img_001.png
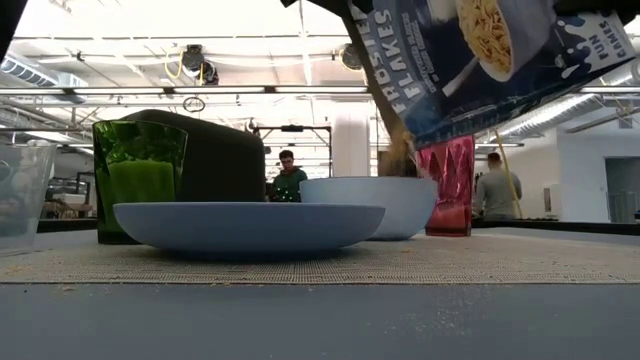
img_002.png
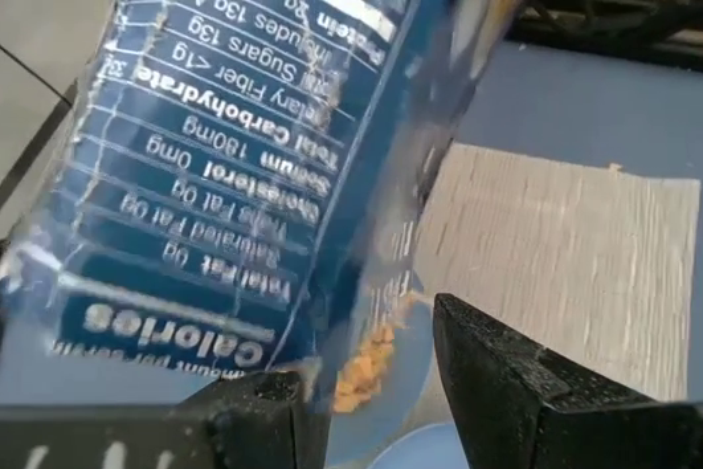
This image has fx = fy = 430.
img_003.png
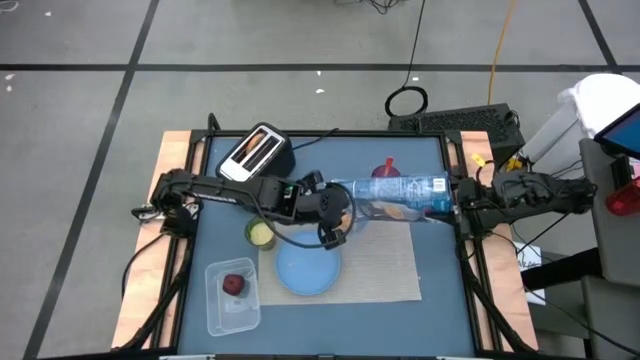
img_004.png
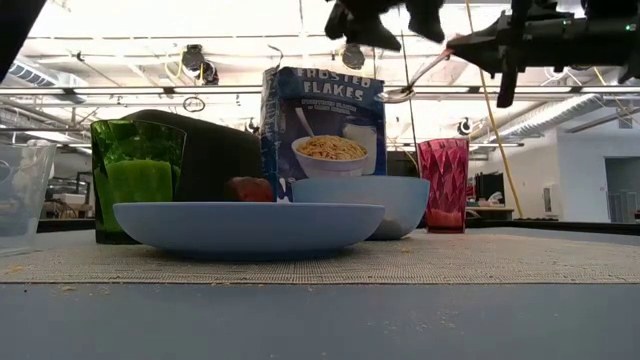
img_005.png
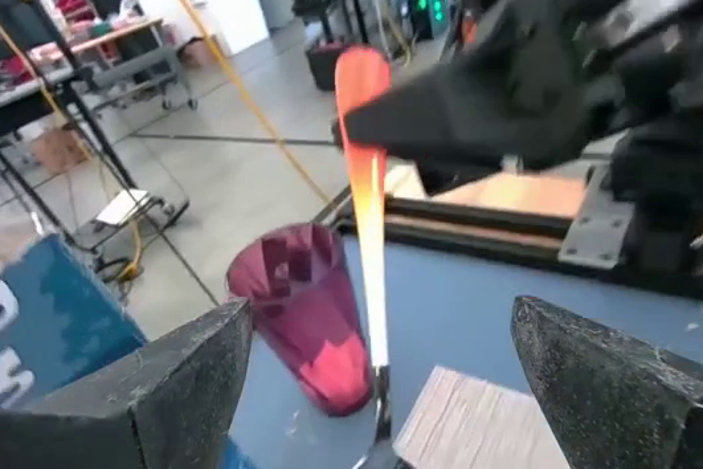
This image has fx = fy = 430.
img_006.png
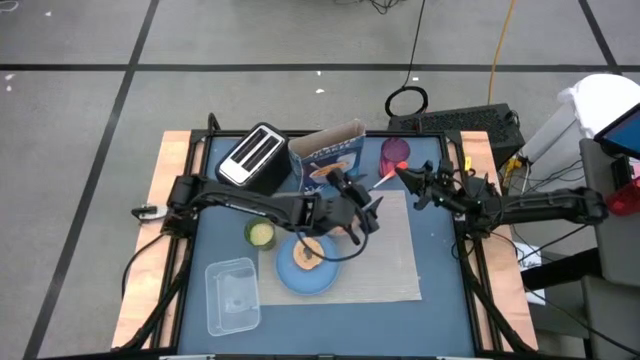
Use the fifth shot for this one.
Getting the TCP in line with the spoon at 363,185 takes 0.01 m left and 0.02 m up.
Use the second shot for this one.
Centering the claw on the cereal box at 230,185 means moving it 0.03 m left and 0.04 m up.
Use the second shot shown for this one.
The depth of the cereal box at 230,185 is 0.07 m.
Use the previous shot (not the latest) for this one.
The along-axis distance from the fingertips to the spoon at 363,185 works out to 0.05 m.
